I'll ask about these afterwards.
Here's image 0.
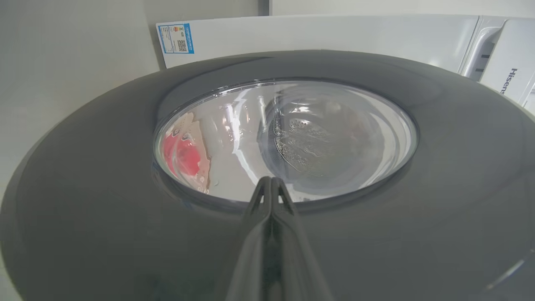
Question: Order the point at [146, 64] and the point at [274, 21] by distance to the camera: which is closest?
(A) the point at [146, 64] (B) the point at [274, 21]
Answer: (B)

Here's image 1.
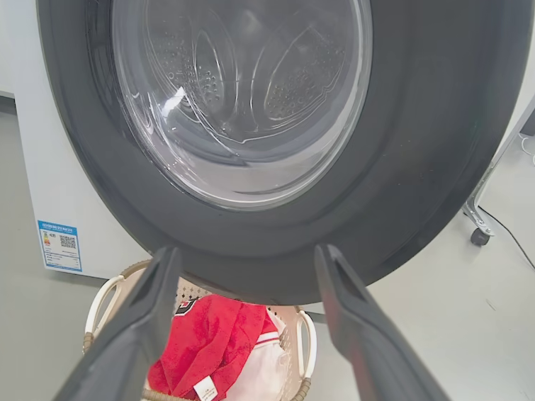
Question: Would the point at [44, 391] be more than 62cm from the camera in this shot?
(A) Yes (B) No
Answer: (B)

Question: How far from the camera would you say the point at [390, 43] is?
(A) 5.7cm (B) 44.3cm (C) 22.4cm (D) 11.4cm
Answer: (C)

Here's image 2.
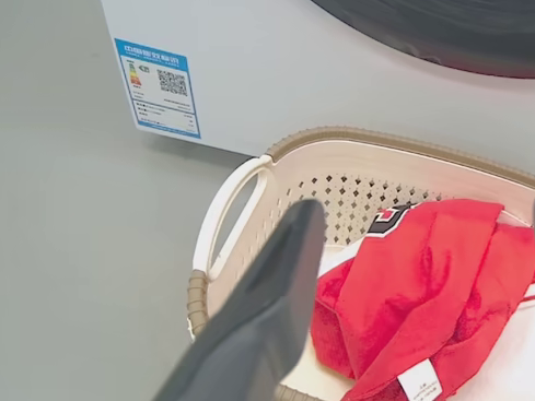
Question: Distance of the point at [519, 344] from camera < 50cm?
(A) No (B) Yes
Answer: (B)

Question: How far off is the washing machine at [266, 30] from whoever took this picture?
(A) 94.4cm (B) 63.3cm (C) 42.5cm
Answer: (C)

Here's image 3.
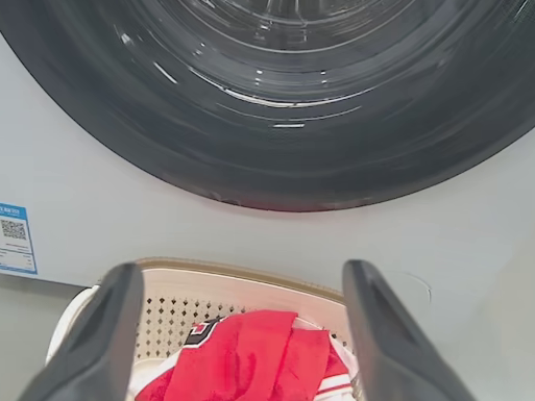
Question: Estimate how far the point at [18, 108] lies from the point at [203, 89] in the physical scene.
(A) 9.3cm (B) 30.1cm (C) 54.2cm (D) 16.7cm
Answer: (D)

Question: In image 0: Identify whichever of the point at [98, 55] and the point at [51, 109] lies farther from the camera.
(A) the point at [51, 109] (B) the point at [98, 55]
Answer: (B)

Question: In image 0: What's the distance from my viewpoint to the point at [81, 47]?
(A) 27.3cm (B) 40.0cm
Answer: (B)

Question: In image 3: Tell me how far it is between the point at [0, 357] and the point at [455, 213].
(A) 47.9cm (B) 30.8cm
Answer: (A)

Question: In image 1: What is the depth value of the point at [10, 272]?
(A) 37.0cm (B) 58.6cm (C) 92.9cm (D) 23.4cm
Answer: (B)

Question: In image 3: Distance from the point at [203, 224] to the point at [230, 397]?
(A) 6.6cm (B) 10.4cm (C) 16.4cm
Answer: (C)

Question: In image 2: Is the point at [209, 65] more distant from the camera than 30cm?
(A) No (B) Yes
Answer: (B)

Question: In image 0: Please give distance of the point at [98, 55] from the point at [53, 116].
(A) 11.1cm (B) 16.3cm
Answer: (B)

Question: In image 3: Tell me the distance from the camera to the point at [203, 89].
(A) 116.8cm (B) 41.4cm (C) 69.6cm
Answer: (B)

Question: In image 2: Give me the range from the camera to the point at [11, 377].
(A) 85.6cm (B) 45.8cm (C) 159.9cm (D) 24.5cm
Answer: (B)

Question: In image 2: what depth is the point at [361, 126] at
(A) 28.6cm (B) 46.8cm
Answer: (B)

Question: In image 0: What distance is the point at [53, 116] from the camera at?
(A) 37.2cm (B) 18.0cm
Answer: (A)

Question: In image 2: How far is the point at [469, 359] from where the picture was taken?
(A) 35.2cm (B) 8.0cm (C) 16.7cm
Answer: (A)

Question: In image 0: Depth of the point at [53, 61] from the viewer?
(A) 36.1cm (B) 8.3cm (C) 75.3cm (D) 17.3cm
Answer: (A)

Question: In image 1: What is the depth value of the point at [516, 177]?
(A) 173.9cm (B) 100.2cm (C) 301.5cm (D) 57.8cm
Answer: (A)

